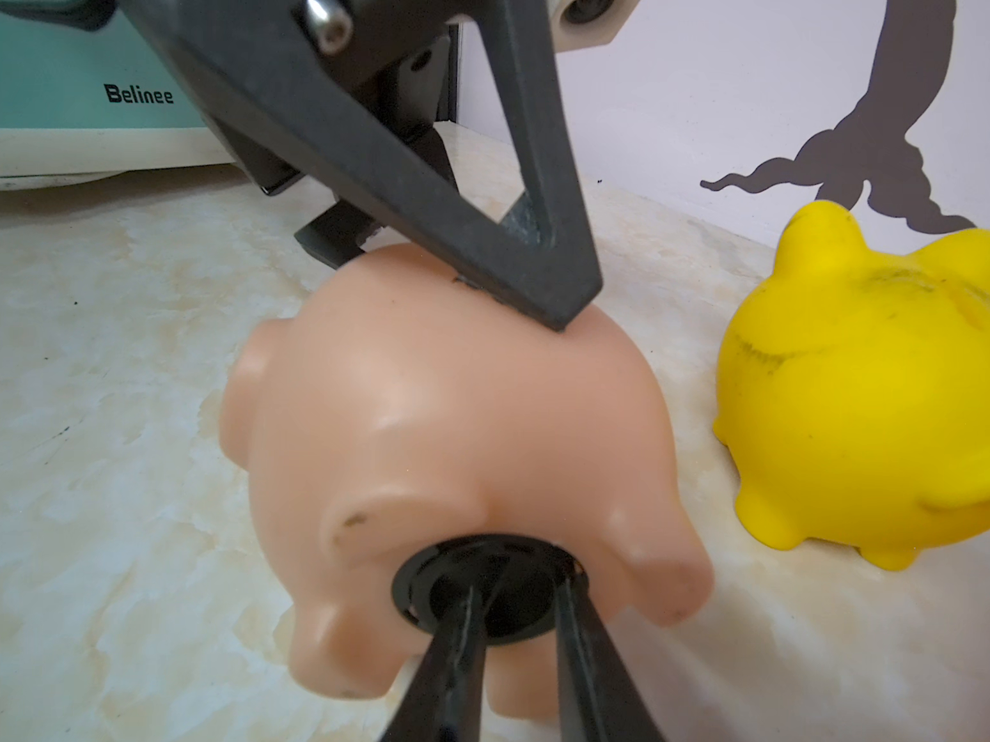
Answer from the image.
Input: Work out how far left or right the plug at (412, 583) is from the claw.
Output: Left by 0.8 inches.
